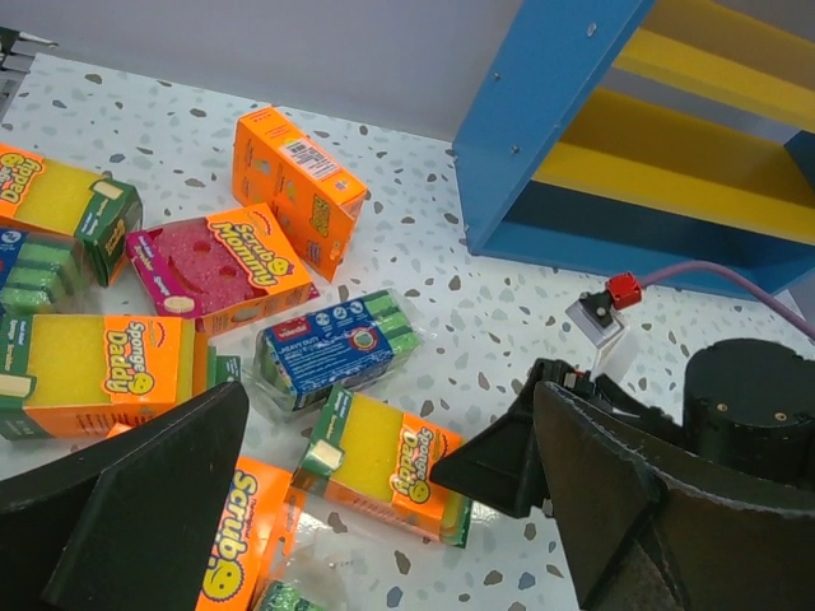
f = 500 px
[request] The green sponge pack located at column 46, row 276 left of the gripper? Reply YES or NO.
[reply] YES.
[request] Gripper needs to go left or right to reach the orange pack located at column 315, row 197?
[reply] Left.
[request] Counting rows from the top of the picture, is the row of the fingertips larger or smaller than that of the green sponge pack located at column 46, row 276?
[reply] Larger.
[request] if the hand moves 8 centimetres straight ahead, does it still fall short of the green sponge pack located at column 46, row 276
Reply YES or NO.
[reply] YES.
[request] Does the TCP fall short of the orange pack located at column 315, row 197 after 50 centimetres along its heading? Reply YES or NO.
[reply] NO.
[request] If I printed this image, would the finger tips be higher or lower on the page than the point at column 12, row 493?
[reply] Higher.
